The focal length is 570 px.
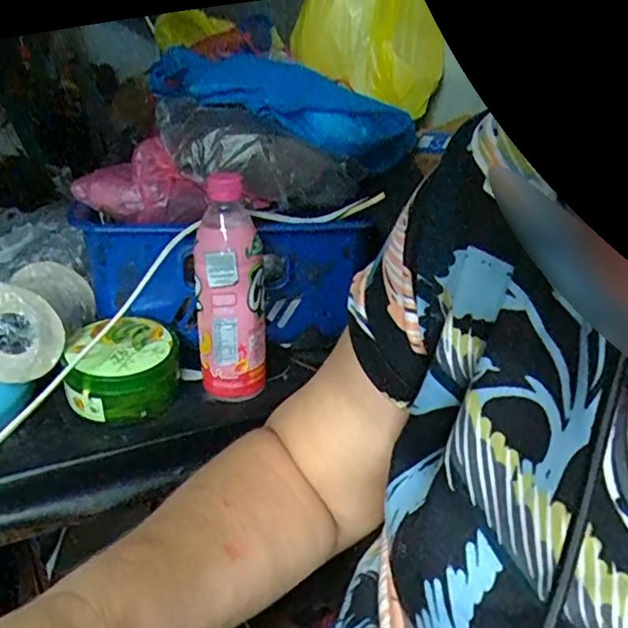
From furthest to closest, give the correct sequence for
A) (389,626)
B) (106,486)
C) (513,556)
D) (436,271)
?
(106,486), (389,626), (436,271), (513,556)

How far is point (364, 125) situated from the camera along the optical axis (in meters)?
0.564

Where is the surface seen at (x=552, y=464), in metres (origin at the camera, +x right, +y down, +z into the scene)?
(0.085, 0.054, 0.202)

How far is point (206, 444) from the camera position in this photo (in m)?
0.520

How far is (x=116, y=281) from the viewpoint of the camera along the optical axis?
551mm

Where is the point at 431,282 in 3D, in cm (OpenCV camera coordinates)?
(5.0, -1.4, 24.4)

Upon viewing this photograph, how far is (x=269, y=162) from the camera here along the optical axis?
0.544m

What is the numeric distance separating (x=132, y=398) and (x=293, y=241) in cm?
21.3

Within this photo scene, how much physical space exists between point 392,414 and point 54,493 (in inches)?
12.94

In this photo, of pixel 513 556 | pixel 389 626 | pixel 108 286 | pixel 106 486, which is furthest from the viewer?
pixel 108 286

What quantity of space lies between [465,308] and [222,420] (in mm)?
358

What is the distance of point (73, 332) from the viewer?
0.531 m

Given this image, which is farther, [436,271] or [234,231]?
[234,231]

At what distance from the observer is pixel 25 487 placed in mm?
461

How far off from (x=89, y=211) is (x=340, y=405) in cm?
42.6

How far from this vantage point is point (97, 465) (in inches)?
18.96

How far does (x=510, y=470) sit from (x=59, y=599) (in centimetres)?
16.5

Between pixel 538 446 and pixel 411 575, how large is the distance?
75mm

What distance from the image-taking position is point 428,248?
0.246 m

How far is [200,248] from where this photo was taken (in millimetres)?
484

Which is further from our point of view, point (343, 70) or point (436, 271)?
point (343, 70)

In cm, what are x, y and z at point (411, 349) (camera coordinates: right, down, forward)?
(4.4, 1.6, 25.4)

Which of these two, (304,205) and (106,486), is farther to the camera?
(304,205)
